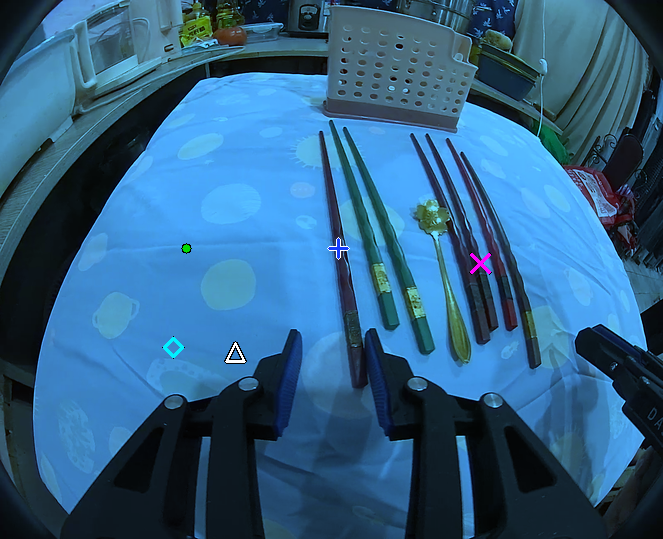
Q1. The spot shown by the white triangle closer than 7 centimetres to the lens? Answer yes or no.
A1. no

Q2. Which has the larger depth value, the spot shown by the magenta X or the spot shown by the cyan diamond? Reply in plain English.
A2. It's the spot shown by the magenta X.

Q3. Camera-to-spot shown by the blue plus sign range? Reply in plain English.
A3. Approximately 16.1 centimetres.

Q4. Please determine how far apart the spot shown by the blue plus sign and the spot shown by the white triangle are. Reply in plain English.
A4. I get 8.8 centimetres.

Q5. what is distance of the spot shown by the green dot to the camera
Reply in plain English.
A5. Roughly 15.4 centimetres.

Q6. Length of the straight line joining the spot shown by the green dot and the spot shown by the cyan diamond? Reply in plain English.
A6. ~6.9 centimetres

